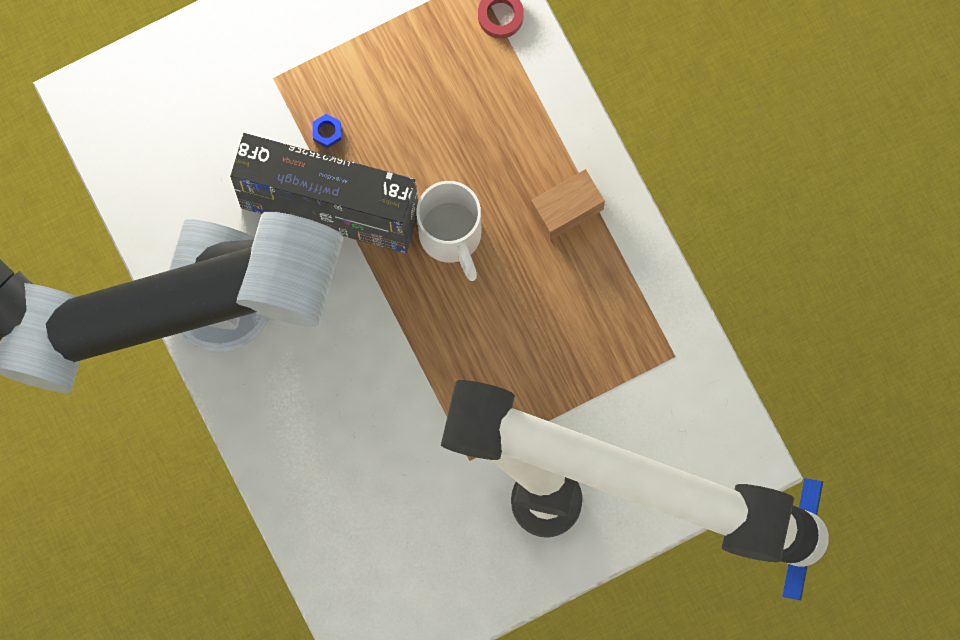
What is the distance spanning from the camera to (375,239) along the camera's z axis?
417.1cm

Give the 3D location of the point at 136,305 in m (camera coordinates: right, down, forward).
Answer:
(-0.365, -0.015, 3.930)

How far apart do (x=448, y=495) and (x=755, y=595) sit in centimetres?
85.0

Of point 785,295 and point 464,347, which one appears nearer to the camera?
point 464,347

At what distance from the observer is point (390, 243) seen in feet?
13.681

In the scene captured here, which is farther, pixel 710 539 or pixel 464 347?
pixel 710 539

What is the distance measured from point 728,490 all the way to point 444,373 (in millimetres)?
568

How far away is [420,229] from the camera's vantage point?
4113 millimetres

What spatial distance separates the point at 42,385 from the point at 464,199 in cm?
52.2

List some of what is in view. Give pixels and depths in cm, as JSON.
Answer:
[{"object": "box", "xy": [326, 191], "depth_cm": 404.5}, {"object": "nut", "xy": [321, 122], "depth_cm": 421.6}]

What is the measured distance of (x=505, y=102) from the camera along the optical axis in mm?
4235

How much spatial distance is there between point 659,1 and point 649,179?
24.9 cm

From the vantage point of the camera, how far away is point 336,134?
13.818 ft

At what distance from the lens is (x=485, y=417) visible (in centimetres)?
364.0

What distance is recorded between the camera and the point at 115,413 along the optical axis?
4935 millimetres

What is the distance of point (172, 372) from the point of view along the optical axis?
4945 millimetres

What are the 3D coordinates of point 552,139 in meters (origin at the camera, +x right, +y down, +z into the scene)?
(0.083, -0.206, 4.226)

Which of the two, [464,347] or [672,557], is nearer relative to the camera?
[464,347]
